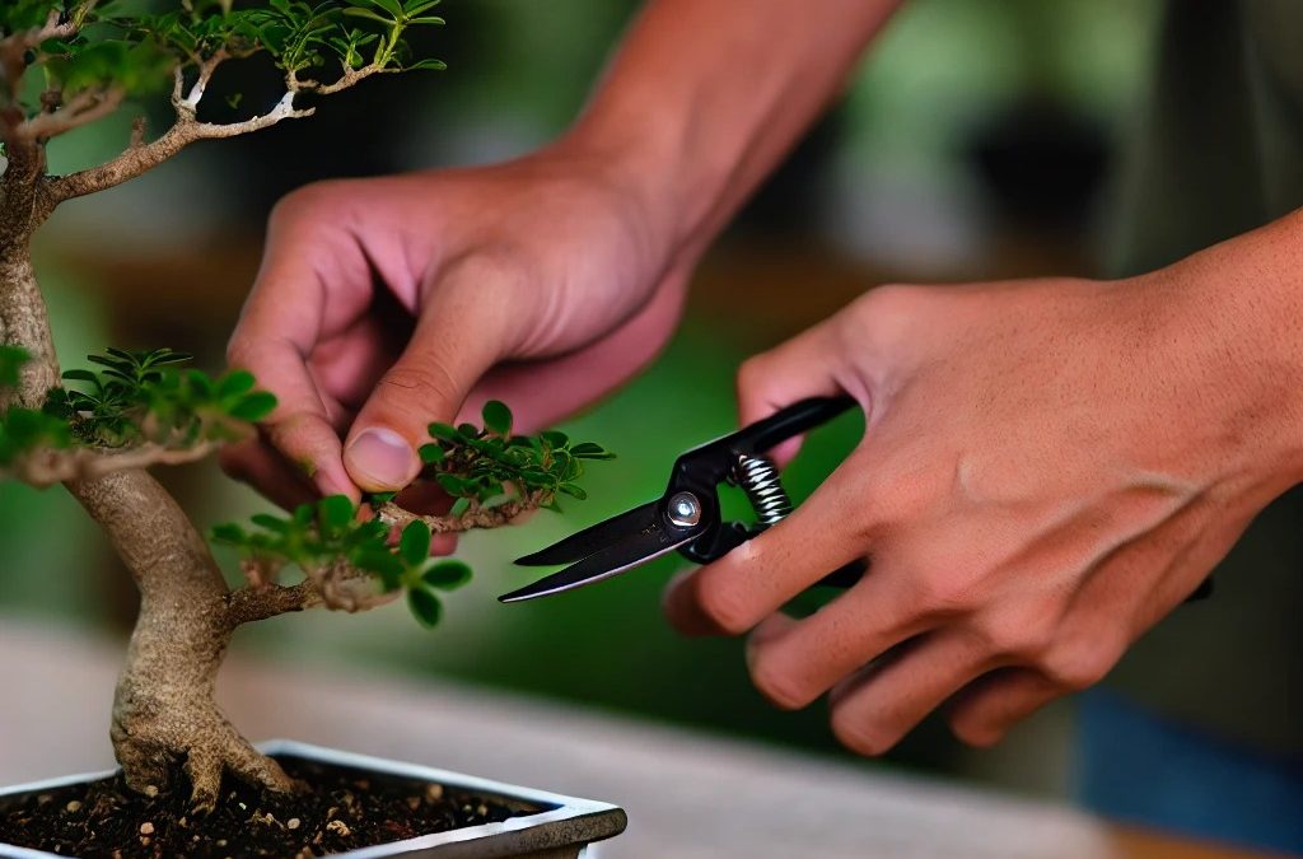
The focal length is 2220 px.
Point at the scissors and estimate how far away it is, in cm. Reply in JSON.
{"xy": [701, 512], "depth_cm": 53.0}
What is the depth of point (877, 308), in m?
0.551
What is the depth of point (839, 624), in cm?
54.4
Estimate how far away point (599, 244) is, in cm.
62.2
